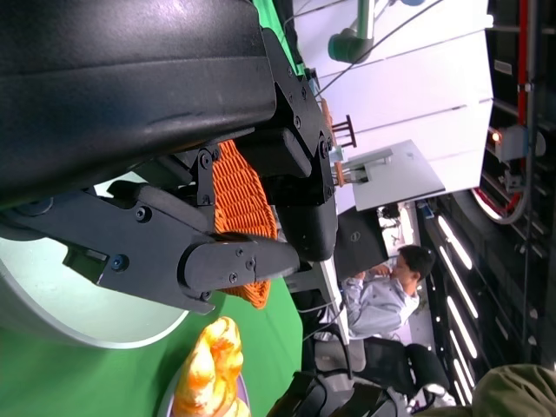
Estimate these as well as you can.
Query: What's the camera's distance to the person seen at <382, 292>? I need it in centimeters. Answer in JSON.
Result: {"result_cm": 199.1}
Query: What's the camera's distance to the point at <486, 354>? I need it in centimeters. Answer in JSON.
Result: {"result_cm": 517.5}
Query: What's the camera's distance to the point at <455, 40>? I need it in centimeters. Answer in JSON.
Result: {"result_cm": 179.1}
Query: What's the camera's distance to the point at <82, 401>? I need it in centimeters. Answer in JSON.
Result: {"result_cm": 25.3}
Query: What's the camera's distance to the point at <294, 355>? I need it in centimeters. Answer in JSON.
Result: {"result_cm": 77.1}
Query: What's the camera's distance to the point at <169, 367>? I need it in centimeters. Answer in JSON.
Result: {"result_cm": 35.6}
